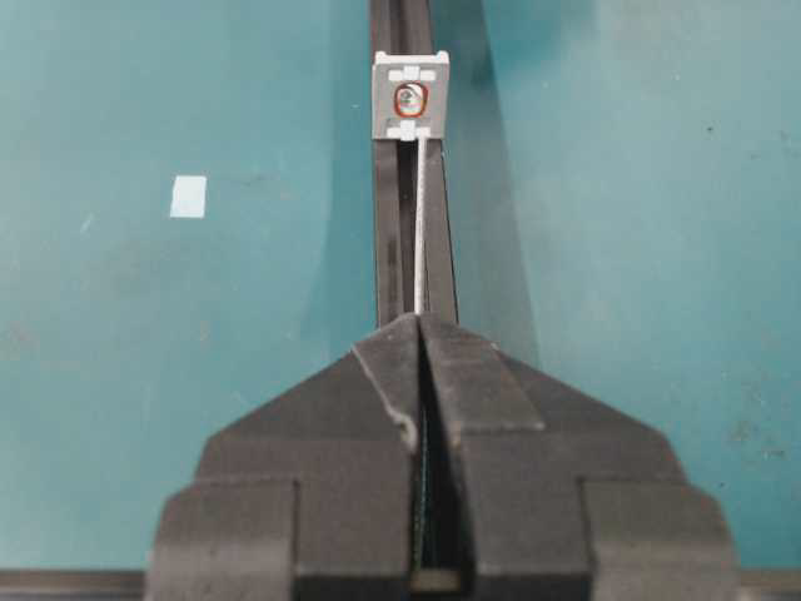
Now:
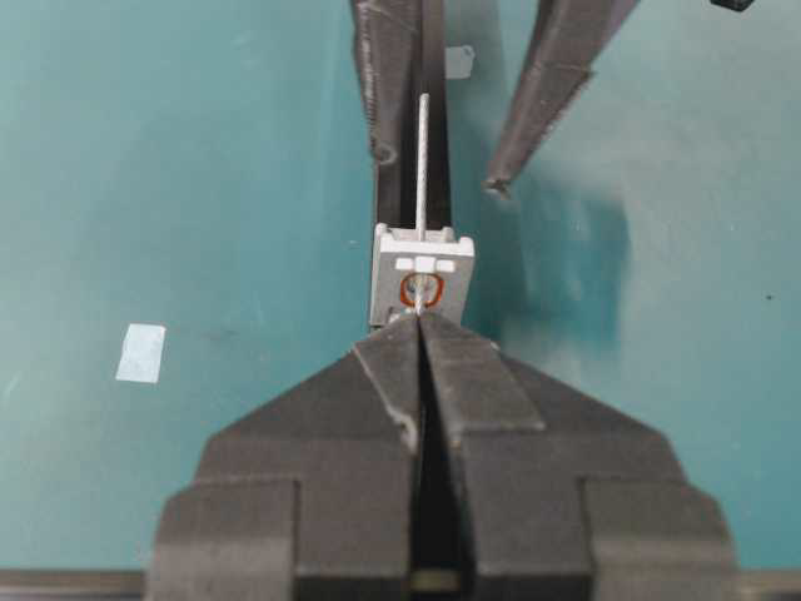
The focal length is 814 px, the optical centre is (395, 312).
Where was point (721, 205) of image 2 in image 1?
[669, 60]
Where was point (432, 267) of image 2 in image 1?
[417, 76]
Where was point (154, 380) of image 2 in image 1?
[201, 215]
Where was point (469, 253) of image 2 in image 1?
[445, 61]
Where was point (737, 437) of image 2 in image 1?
[683, 232]
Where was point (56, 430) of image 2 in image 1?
[127, 255]
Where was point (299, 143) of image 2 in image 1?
[305, 32]
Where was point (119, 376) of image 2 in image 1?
[172, 214]
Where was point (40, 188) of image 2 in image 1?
[91, 79]
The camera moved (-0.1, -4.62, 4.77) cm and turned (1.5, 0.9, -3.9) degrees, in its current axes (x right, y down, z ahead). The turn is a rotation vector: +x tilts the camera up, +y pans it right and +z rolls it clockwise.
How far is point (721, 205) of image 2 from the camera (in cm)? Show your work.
Match in image 1: (669, 60)
Lens distortion: small
Corrected for the turn = (669, 60) rotated by (-1.5, -0.9, 3.9) degrees = (668, 103)
Disparity in y = 103 − 205 = -102 px
Pixels from centre = 103 − 312 = -209 px
Depth = (focal length × move down − pixels from centre × move ahead) / disparity = (814 × (-4.62) − (-209) × 4.77) / (-102) = (-3760.68 − (-996.93)) / (-102) = -2763.75 / (-102) = 27.1 cm
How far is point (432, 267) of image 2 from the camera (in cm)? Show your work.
Match in image 1: (417, 76)
Lens distortion: small
Corrected for the turn = (417, 76) rotated by (-1.5, -0.9, 3.9) degrees = (419, 101)
Disparity in y = 101 − 267 = -166 px
Pixels from centre = 101 − 312 = -211 px
Depth = (focal length × move down − pixels from centre × move ahead) / disparity = (814 × (-4.62) − (-211) × 4.77) / (-166) = (-3760.68 − (-1006.47)) / (-166) = -2754.21 / (-166) = 16.6 cm
